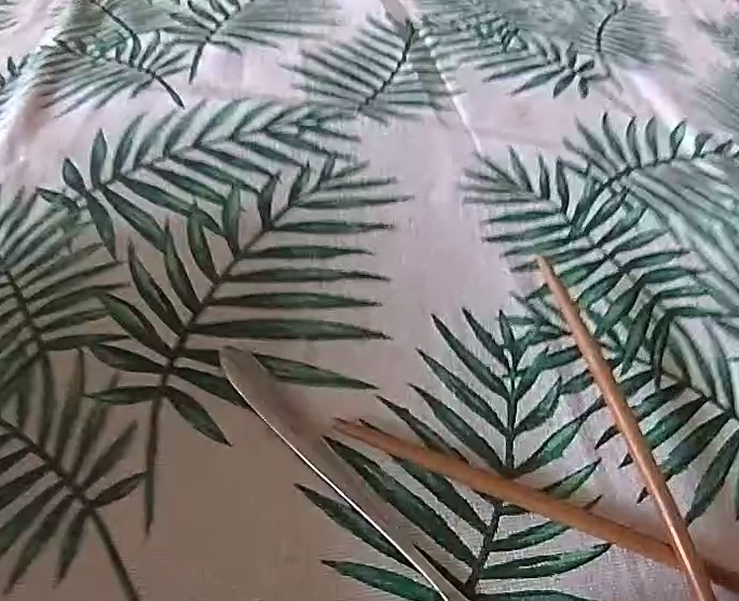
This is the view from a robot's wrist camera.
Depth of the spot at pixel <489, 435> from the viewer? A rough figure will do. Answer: Somewhere near 7 inches.
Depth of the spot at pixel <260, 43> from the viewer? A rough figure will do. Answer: Somewhere near 12 inches.
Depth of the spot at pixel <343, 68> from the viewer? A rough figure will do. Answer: Somewhere near 12 inches.
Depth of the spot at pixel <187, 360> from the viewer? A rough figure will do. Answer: Somewhere near 7 inches.
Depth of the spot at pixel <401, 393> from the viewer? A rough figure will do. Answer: Somewhere near 7 inches.
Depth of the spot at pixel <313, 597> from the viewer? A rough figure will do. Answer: Somewhere near 6 inches.
